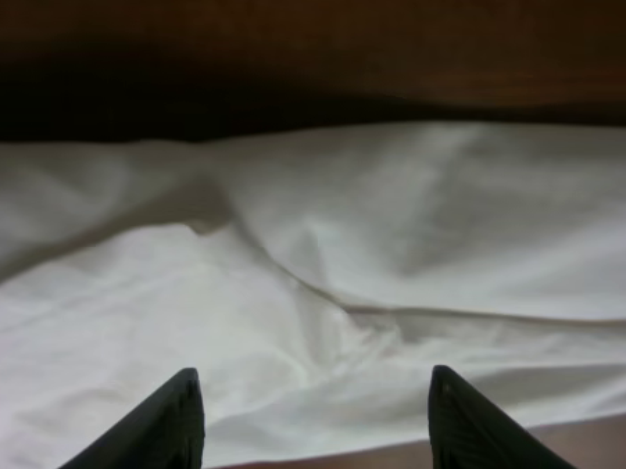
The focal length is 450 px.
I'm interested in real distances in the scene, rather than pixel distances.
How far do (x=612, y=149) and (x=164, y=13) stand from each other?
163mm

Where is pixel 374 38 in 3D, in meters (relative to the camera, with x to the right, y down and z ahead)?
(0.019, -0.062, 0.141)

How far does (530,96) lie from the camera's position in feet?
0.516

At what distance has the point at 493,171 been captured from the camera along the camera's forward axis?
16.3 centimetres

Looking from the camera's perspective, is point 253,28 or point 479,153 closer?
point 253,28

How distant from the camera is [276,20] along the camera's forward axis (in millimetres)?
135

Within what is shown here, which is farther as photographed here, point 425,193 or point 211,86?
point 425,193

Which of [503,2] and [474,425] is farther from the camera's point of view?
[503,2]

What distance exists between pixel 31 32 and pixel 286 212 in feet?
0.299

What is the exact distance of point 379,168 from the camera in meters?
0.156

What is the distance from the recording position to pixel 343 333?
18.3 centimetres

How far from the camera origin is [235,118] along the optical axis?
146 millimetres

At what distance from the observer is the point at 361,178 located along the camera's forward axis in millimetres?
156

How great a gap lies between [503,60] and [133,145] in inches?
4.91

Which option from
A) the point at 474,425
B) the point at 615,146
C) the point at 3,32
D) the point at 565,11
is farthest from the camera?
the point at 615,146

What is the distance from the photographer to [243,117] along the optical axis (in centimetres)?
14.6

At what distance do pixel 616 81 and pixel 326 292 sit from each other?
0.131 metres

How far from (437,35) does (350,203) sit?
6.2cm

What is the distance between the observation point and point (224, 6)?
0.431ft

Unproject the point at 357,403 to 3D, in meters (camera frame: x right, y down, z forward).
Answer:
(0.021, 0.079, 0.211)

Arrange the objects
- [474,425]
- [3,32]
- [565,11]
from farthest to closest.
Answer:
[565,11] > [3,32] > [474,425]

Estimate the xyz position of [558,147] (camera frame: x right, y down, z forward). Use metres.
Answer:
(0.091, -0.032, 0.164)

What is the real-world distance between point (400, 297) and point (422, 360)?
0.039 m
